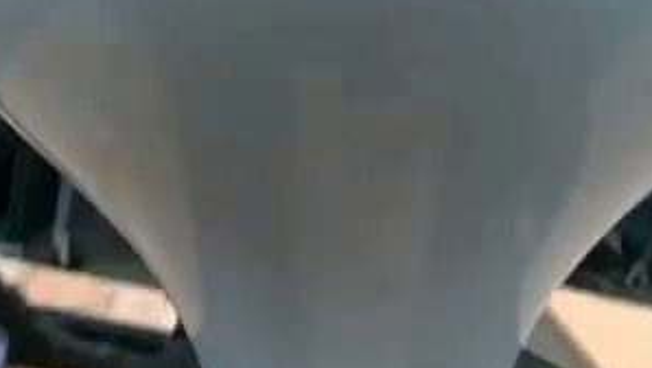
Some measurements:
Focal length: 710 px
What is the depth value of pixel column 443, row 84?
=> 55 millimetres.
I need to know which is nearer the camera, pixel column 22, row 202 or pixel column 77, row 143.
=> Pixel column 77, row 143.
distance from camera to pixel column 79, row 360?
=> 551 millimetres.
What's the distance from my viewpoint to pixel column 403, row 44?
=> 53 millimetres.
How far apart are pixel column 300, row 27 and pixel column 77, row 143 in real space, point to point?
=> 25 millimetres.
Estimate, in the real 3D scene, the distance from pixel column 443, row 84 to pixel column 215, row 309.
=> 33 millimetres.
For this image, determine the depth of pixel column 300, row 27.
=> 52 millimetres.
